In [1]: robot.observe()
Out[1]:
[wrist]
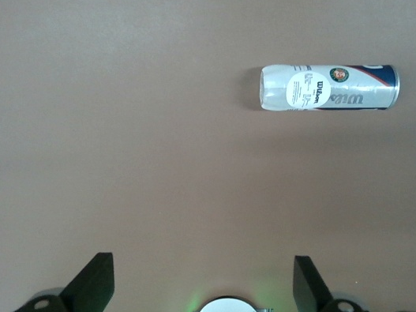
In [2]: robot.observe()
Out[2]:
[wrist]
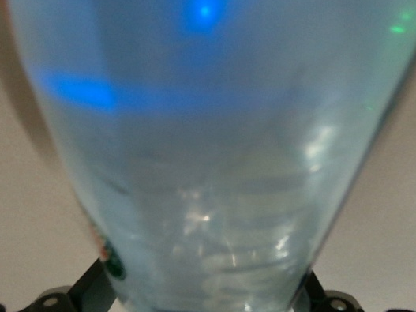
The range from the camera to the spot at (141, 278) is six inches.
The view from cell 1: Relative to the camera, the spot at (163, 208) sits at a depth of twenty-five inches.
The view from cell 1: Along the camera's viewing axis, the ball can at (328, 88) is eighteen inches out.
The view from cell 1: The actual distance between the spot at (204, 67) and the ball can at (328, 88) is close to eight inches.
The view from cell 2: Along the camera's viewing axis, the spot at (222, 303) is six inches out.
